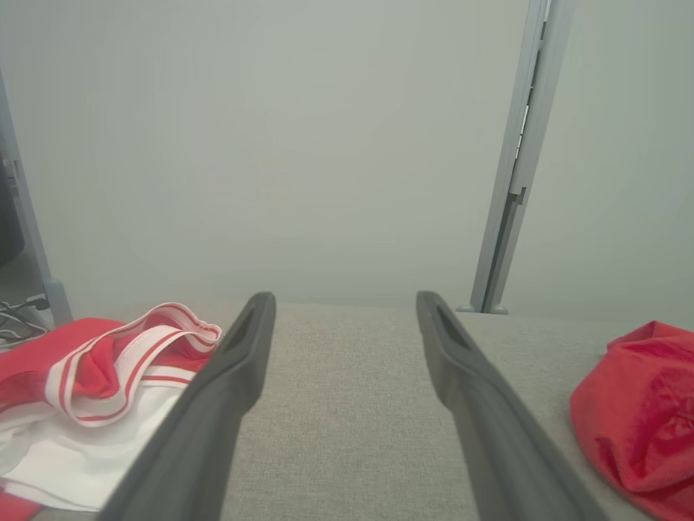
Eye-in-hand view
Are the camera and the spot at pixel (376, 239) less than 140 centimetres apart? Yes or no?
Answer:
Yes
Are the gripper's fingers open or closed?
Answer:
They are open, with a wide gap between them.
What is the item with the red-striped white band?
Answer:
It is a crumpled piece of red and white fabric, probably a garment.
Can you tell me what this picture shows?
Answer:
Two grey gripper fingers reach over a grey fabric-like surface with red and white cloth on the left, a bundled red item on the right, and pale panels behind.
Less than 200 centimetres from the camera: is that where the spot at pixel (29, 327) is? Yes or no?
Answer:
Yes
